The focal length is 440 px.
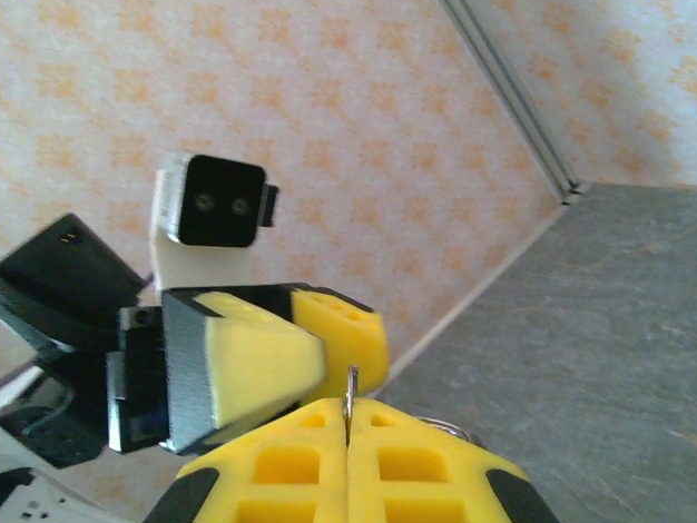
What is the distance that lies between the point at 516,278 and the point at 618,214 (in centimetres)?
17.7

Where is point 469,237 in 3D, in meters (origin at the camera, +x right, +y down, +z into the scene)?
(0.226, -0.045, 0.812)

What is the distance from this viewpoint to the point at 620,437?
0.418 m

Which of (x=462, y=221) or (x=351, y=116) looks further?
(x=462, y=221)

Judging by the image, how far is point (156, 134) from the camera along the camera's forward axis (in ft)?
2.089

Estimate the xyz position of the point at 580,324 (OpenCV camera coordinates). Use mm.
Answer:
(294, 80, 547)

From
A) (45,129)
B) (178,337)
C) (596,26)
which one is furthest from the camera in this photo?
(45,129)

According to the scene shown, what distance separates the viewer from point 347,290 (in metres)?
0.774

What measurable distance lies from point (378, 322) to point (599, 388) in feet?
1.333

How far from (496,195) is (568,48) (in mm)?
271

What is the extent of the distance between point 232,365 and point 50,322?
5.55 inches

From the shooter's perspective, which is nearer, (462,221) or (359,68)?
(359,68)

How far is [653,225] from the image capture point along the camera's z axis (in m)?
0.589

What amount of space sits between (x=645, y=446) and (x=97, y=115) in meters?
0.766

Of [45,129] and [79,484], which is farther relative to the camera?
[79,484]

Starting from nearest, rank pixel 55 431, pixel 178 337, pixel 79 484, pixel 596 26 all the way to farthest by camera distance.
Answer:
pixel 178 337, pixel 55 431, pixel 596 26, pixel 79 484

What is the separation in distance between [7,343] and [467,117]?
0.812 m

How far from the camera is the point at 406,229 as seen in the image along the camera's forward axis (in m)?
0.776

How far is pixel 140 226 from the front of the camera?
66.1cm

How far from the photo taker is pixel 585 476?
413 mm

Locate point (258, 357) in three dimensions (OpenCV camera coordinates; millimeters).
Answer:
(-28, 30, 137)

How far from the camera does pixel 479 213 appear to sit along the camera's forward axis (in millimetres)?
805

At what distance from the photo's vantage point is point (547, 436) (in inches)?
18.44
